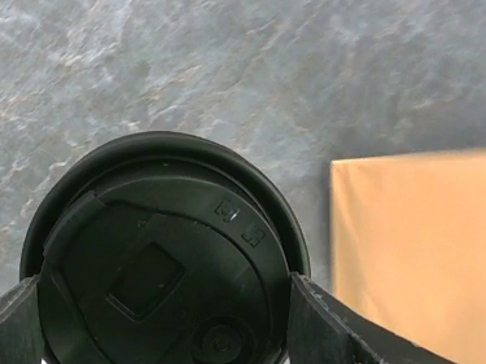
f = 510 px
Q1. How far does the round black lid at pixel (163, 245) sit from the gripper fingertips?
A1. 1.6cm

